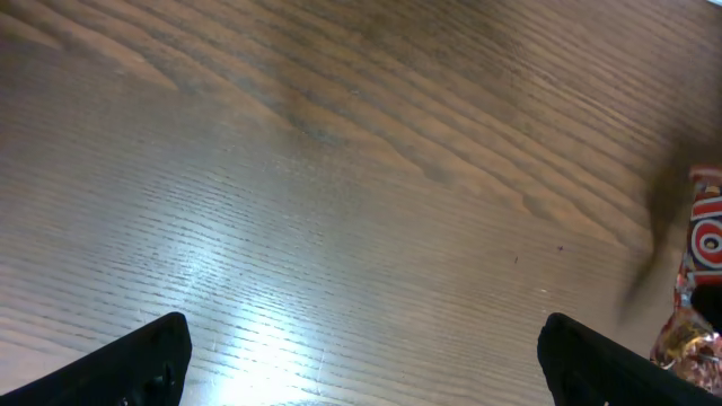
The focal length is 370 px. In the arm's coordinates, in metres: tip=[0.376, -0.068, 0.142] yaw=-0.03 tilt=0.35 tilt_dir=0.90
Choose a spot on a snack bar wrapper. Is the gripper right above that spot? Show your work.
Snack bar wrapper: pixel (688, 345)
Where the gripper would land: (313, 215)
Gap right in the picture ≈ 0.252 m
Gap up in the picture ≈ -0.089 m
Picture right, in the arm's axes = (cos(yaw), sin(yaw)) = (cos(-0.03), sin(-0.03)) = (1.000, -0.030)
Picture up, in the arm's axes = (-sin(yaw), cos(yaw)) = (0.030, 1.000)
Move = gap right × picture right + gap up × picture up = 0.252 × (1.000, -0.030) + (-0.089) × (0.030, 1.000) = (0.249, -0.097) m
Target = tip + move = (0.376, -0.068) + (0.249, -0.097) = (0.625, -0.165) m
Distance to move = √(0.249² + (-0.097)²) = 0.267 m
Lined up (within 0.02 m)? 0.267 ≥ 0.02, so no
